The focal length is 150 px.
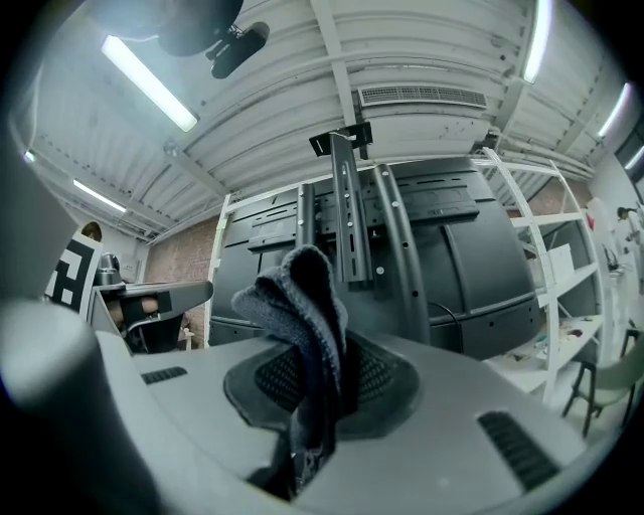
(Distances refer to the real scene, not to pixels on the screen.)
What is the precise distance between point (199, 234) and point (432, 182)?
3.13 meters

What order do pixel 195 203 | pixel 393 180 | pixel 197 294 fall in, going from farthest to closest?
pixel 195 203 → pixel 393 180 → pixel 197 294

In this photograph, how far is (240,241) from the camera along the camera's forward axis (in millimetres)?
612

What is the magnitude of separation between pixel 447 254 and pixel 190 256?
3188 mm

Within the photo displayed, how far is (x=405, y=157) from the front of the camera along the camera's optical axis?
1339 mm

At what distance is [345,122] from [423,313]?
1640mm

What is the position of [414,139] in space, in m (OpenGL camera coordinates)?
(0.860, 1.111, -1.144)

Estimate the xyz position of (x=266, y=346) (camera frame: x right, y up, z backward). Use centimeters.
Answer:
(-3.1, -4.9, -7.0)

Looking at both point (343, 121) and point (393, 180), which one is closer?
point (393, 180)

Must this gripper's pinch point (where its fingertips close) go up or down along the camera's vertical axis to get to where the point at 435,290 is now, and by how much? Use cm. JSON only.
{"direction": "down", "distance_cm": 3.7}

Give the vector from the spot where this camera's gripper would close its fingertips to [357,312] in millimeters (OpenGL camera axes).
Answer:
(82, -83, -229)

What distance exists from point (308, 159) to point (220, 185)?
4.897 feet

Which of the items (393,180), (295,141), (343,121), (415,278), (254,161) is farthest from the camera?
(254,161)

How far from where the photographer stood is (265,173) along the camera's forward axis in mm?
1959

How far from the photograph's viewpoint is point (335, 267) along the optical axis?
393 mm

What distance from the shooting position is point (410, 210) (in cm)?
32.6

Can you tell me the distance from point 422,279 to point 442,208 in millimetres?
195

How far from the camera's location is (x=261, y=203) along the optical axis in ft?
2.23

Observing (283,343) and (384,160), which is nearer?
(283,343)

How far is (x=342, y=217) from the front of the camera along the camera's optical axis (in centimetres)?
37.6

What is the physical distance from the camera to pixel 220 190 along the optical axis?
206.7 cm

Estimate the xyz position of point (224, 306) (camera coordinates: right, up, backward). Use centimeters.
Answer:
(-39.6, -20.8, -52.0)

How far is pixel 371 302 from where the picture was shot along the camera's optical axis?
0.33m

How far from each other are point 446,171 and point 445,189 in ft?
0.74

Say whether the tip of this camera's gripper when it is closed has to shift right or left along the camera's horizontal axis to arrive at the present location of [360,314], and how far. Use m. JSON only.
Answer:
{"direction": "right", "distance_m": 0.088}

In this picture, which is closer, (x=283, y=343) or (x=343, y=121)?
(x=283, y=343)

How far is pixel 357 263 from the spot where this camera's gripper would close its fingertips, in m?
0.24
